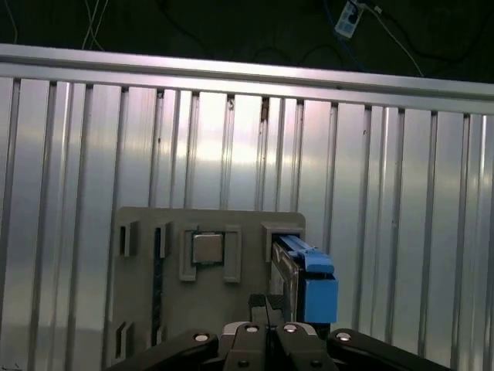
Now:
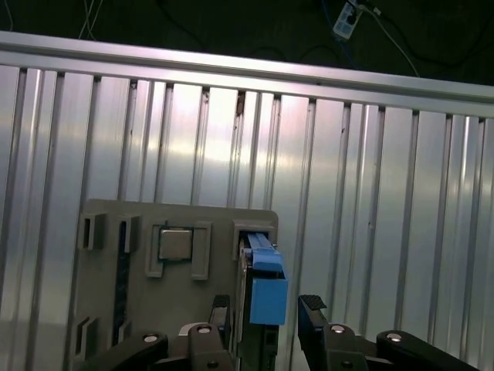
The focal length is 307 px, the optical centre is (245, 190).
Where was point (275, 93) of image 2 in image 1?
[298, 99]
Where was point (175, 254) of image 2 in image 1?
[208, 258]
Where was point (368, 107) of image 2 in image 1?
[388, 109]
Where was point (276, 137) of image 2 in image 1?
[300, 141]
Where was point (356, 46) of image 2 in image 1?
[359, 45]
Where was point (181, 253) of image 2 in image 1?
[213, 256]
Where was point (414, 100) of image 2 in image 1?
[433, 101]
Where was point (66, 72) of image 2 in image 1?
[95, 84]
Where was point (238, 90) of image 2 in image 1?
[262, 96]
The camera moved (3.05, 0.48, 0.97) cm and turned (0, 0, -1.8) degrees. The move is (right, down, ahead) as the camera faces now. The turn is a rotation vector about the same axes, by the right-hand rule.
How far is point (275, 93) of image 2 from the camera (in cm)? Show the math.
Same point in image 1: (298, 99)
Lens distortion: small
With the camera's turn undone = (298, 99) rotated by (0, 0, 1.8) degrees = (301, 101)
Shift in x = 301 - 275 = 26 px
Pixels from centre = 301 - 245 = 56 px
Depth = (focal length · move right - pixels from centre · move ahead) / shift = (307 · 3.05 - 56 · 0.97) / 26 = (936.35 - 54.32) / 26 = 882.03 / 26 = 33.9 cm
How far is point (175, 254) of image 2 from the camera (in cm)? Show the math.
Same point in image 1: (208, 258)
Lens distortion: small
With the camera's turn undone = (208, 258) rotated by (0, 0, 1.8) degrees = (206, 257)
Shift in x = 206 - 175 = 31 px
Pixels from centre = 206 - 245 = -39 px
Depth = (focal length · move right - pixels from centre · move ahead) / shift = (307 · 3.05 - (-39) · 0.97) / 31 = (936.35 - (-37.83)) / 31 = 974.18 / 31 = 31.4 cm
